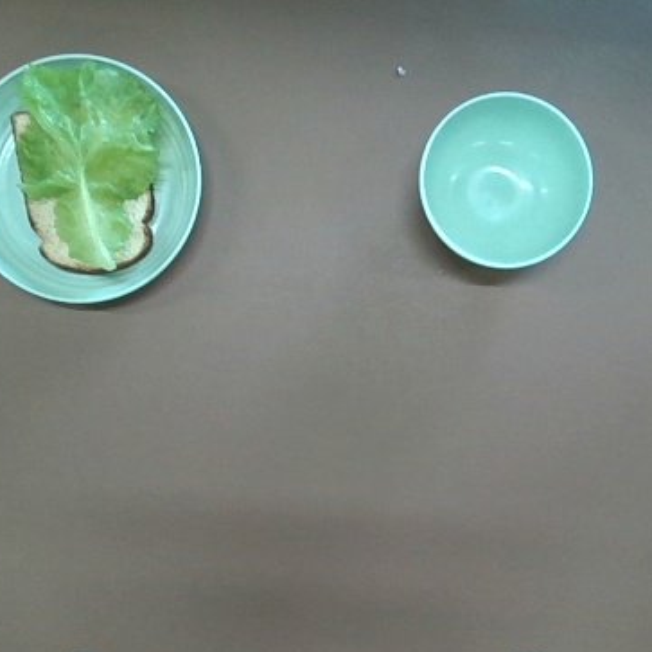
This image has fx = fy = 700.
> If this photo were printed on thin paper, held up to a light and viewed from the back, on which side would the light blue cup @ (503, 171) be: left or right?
left
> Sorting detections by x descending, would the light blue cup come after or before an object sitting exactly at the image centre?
before
